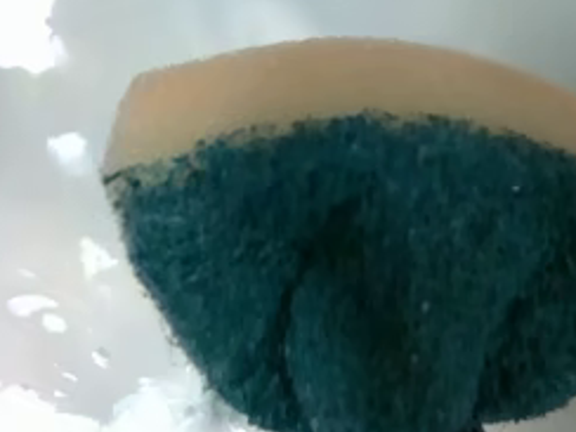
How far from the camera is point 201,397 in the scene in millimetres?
174

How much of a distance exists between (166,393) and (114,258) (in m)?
0.032

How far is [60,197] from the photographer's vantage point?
6.50 inches

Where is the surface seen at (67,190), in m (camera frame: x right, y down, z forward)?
(-0.044, -0.006, 0.165)

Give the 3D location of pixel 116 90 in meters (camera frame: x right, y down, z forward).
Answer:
(-0.034, -0.026, 0.161)

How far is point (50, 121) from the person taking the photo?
16.2cm

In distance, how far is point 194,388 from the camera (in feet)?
0.569

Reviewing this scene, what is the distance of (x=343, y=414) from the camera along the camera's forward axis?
0.273 ft

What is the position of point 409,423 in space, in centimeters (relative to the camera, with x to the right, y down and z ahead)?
(1.3, 2.1, 8.0)

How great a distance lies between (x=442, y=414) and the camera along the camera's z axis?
82 mm

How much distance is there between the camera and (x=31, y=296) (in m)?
0.169

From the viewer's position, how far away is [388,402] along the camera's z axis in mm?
81

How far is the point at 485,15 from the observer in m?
0.157
